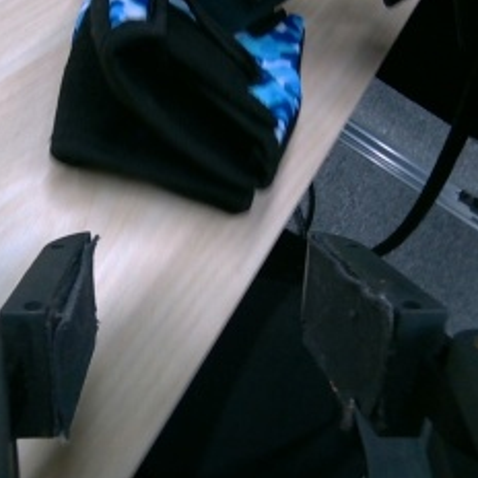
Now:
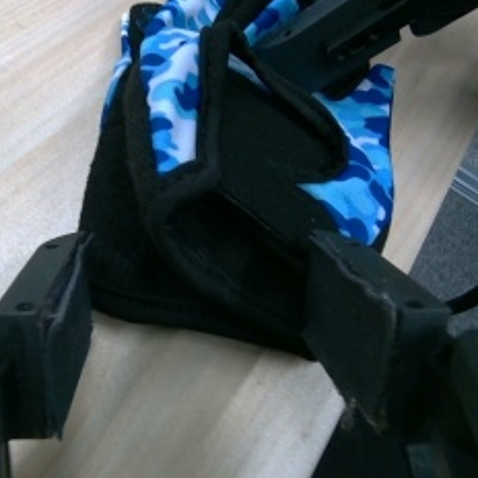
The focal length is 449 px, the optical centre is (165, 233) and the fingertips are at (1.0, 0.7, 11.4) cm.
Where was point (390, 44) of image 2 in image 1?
out of view
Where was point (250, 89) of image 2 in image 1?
[186, 20]
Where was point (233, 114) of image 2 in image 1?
[177, 28]
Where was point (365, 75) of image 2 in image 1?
[281, 20]
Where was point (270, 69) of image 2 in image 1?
[202, 10]
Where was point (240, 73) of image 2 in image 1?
[177, 8]
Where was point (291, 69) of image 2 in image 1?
[221, 7]
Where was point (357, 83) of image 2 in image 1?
[274, 25]
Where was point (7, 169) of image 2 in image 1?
[3, 81]
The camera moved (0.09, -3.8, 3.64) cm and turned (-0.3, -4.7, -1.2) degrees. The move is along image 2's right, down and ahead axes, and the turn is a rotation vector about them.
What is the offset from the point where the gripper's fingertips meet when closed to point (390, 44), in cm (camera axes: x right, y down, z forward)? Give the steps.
Match in image 1: out of view, so can't triangulate
Depth by eye ~ 13.3 cm
Right of the camera = (x - centre x) * depth / focal length = (390 - 165) * 13.3 / 449 = 6.7 cm
Down from the camera = (y - centre y) * depth / focal length = (44 - 233) * 13.3 / 449 = -5.6 cm
Offset = (right, down, depth) - fingertips = (6.7, -5.6, 13.3) - (1.0, 0.7, 11.4) = (5.7, -6.3, 1.9) cm
Between the fingers? no
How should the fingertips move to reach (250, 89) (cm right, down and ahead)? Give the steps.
Match in image 1: (186, 20)
Lens distortion: small
With the camera's turn undone = (186, 20) rotated by (0.3, 4.7, 1.2) degrees = (228, 16)
Disparity in y = 16 - 89 = -73 px
Pixels from centre = 16 - 233 = -217 px
Depth = (focal length * move down - pixels from centre * move ahead) / disparity = (449 * (-3.8) - (-217) * 3.64) / (-73) = (-1706.2 - (-789.88)) / (-73) = -916.32 / (-73) = 12.6 cm
Right of the camera = (x - centre x) * depth / focal length = (250 - 165) * 12.6 / 449 = 2.4 cm
Down from the camera = (y - centre y) * depth / focal length = (89 - 233) * 12.6 / 449 = -4.0 cm
Offset = (right, down, depth) - fingertips = (2.4, -4.0, 12.6) - (1.0, 0.7, 11.4) = (1.4, -4.7, 1.2) cm
Between the fingers? no
